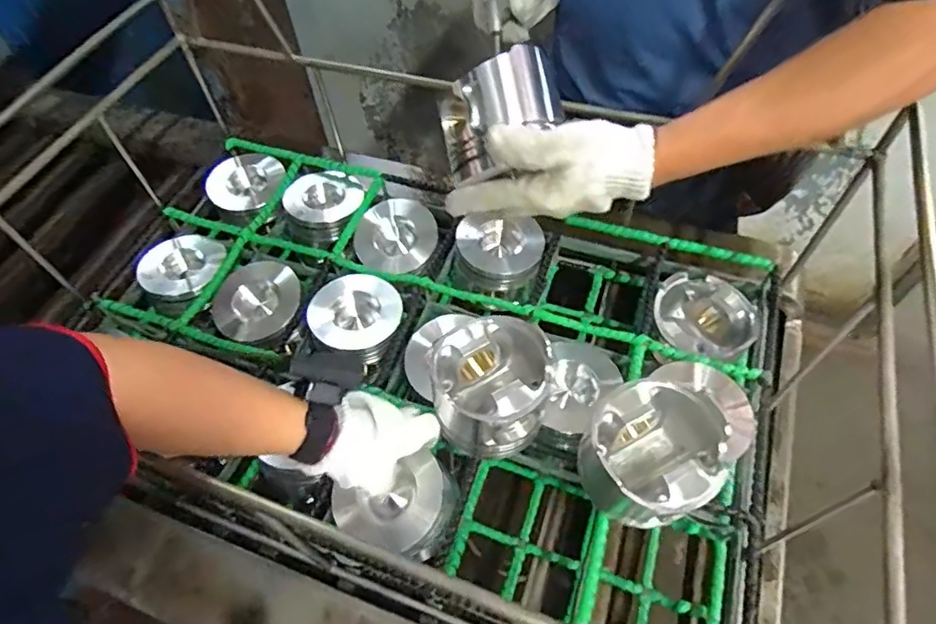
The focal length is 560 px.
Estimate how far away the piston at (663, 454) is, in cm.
50.0
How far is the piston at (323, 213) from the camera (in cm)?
80.2
